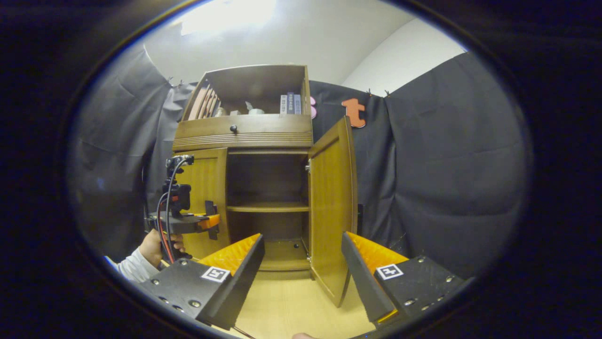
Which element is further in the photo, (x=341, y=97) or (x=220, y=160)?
(x=341, y=97)

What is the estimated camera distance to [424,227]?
0.663 m

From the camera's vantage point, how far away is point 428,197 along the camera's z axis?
679 mm

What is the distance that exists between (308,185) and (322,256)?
11.10 inches

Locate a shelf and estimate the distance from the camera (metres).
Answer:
(268, 207), 0.496 metres

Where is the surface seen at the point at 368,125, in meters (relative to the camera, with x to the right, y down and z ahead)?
(0.506, -0.409, 1.028)

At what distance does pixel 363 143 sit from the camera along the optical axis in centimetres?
98.7

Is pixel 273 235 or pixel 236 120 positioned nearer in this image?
pixel 236 120

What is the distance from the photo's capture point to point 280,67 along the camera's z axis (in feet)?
2.102

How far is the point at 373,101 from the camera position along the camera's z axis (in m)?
1.082

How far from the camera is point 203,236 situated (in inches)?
16.53

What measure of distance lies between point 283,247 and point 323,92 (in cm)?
123.0

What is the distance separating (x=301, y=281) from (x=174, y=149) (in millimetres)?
771

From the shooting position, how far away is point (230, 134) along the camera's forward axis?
0.482 m

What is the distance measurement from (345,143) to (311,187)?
0.912 feet

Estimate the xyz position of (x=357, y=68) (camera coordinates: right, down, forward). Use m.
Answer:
(0.922, -1.958, 1.804)

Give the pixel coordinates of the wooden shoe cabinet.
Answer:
(244, 132)

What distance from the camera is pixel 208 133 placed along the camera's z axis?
1.538 ft

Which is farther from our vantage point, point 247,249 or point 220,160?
point 220,160
